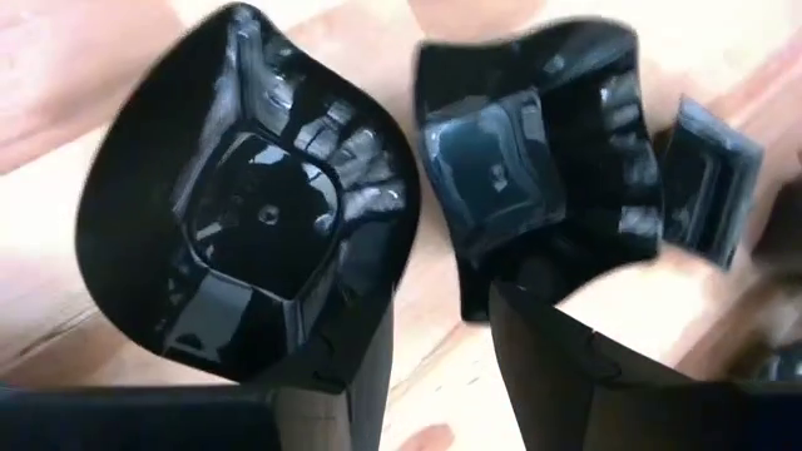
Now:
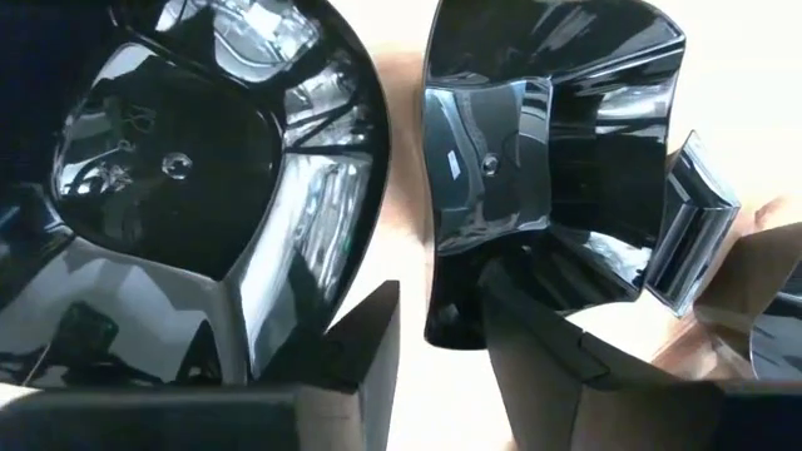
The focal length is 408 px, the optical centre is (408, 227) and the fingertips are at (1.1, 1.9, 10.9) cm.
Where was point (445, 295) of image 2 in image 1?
[470, 282]
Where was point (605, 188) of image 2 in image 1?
[607, 169]
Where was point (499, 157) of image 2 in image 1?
[504, 164]
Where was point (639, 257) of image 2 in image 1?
[651, 222]
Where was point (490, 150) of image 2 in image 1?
[495, 161]
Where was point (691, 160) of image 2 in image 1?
[690, 123]
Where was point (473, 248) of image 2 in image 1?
[493, 245]
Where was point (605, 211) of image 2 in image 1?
[612, 189]
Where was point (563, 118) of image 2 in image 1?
[555, 118]
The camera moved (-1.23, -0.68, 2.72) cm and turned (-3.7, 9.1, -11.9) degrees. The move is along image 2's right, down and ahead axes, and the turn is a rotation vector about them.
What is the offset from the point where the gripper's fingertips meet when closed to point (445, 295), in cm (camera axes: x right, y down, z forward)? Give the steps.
Match in image 1: (470, 282)
Lens distortion: small
Corrected for the turn = (470, 282) rotated by (3.7, -9.1, 11.9) degrees = (395, 260)
Disparity in x = 395 - 445 = -50 px
Pixels from centre = 395 - 408 = -13 px
Depth = (focal length * move right - pixels from centre * move ahead) / disparity = (408 * (-1.23) - (-13) * 2.72) / (-50) = (-501.84 - (-35.36)) / (-50) = -466.48 / (-50) = 9.3 cm
Right of the camera = (x - centre x) * depth / focal length = (445 - 408) * 9.3 / 408 = 0.8 cm
Down from the camera = (y - centre y) * depth / focal length = (295 - 227) * 9.3 / 408 = 1.6 cm
Offset = (right, down, depth) - fingertips = (0.8, 1.6, 9.3) - (1.1, 1.9, 10.9) = (-0.3, -0.3, -1.6) cm
Would the fingertips close on that exact spot? yes
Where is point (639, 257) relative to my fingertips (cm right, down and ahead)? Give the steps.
Match in image 1: (651, 222)
Lens distortion: small
Corrected for the turn = (651, 222) rotated by (3.7, -9.1, 11.9) degrees = (569, 237)
Disparity in x = 569 - 639 = -70 px
Pixels from centre = 569 - 408 = 161 px
Depth = (focal length * move right - pixels from centre * move ahead) / disparity = (408 * (-1.23) - 161 * 2.72) / (-70) = (-501.84 - 437.92) / (-70) = -939.76 / (-70) = 13.4 cm
Right of the camera = (x - centre x) * depth / focal length = (639 - 408) * 13.4 / 408 = 7.6 cm
Down from the camera = (y - centre y) * depth / focal length = (257 - 227) * 13.4 / 408 = 1.0 cm
Offset = (right, down, depth) - fingertips = (7.6, 1.0, 13.4) - (1.1, 1.9, 10.9) = (6.5, -0.9, 2.5) cm
Would the fingertips close on that exact spot? no
